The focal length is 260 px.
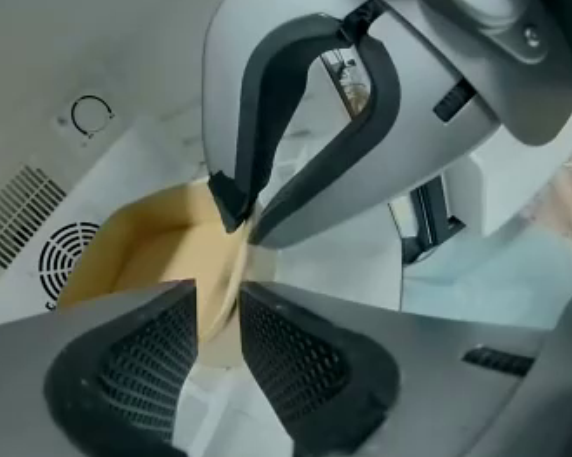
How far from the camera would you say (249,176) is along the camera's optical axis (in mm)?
114

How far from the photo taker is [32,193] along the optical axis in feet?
0.527

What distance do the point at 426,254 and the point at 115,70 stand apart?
0.458 metres

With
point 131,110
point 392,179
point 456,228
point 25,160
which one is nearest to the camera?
point 392,179

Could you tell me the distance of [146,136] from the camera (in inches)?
10.04

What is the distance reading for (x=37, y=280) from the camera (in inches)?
6.56

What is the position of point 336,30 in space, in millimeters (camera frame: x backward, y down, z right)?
(-78, -69, 22)

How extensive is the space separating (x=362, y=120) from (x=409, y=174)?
27 millimetres

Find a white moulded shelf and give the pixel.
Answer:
(352, 263)

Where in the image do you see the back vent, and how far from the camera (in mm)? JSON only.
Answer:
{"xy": [66, 263], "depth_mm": 184}

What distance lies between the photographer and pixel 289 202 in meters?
0.117

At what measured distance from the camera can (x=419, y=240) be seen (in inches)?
14.50

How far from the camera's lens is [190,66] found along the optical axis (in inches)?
7.44

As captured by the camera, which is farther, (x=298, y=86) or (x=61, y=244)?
(x=61, y=244)

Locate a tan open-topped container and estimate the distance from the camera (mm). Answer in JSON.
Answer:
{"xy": [133, 244], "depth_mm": 190}

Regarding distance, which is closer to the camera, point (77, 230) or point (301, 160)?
point (77, 230)

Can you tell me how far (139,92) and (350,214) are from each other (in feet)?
0.805

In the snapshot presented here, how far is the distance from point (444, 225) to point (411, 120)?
0.289m

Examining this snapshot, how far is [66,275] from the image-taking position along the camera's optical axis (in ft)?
0.600

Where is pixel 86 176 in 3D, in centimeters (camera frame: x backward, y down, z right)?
(-20.2, -4.0, -18.9)
